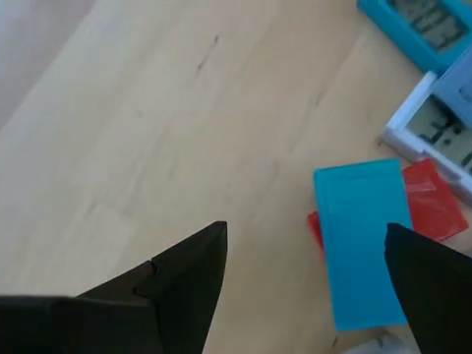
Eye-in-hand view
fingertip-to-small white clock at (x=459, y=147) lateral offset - 7.3 cm right
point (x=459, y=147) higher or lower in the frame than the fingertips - higher
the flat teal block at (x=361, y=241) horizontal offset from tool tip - 2.3 cm right
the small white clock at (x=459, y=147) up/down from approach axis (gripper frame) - 2.0 cm up
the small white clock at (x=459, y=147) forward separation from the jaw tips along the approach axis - 4.4 cm
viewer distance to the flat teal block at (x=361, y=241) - 12.1 cm
